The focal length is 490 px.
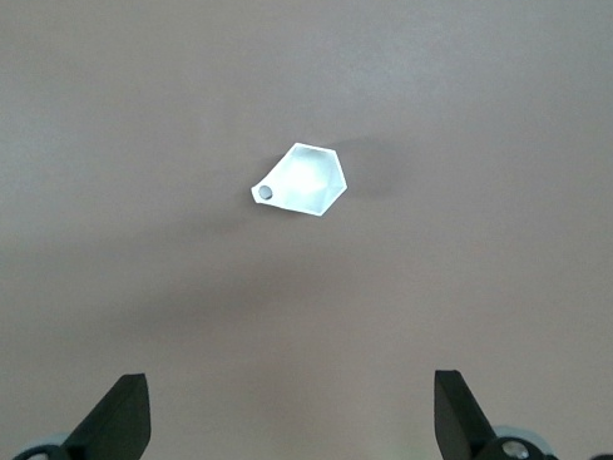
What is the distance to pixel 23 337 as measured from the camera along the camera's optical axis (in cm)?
72.0

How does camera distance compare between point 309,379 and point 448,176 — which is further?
point 309,379

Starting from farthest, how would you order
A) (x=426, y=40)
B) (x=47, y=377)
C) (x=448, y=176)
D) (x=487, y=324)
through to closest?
(x=47, y=377)
(x=487, y=324)
(x=448, y=176)
(x=426, y=40)

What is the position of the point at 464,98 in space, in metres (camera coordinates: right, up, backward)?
(0.205, 0.171, -0.613)

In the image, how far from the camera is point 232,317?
69.8cm

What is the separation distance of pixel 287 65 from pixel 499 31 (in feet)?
0.896

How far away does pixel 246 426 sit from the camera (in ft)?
2.420

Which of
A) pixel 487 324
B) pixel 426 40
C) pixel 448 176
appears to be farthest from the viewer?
pixel 487 324

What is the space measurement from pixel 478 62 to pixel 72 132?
541 millimetres

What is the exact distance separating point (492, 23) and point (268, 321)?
497 mm

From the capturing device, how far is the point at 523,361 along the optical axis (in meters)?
0.691

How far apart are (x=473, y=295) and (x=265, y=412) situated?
34.8cm

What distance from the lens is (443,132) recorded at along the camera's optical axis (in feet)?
2.050

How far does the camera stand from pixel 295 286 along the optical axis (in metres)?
0.683

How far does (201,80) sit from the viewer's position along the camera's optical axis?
0.626 m

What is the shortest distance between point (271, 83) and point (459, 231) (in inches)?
12.58

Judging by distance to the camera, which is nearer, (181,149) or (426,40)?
(426,40)

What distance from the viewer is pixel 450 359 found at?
0.696 m

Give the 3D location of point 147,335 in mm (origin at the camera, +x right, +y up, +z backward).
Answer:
(-227, -150, -710)

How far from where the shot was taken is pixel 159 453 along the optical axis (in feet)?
2.477

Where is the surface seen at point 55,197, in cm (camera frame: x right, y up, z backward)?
(-34.2, 4.5, -67.0)

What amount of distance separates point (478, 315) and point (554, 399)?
0.176 metres

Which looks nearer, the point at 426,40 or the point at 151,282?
the point at 426,40
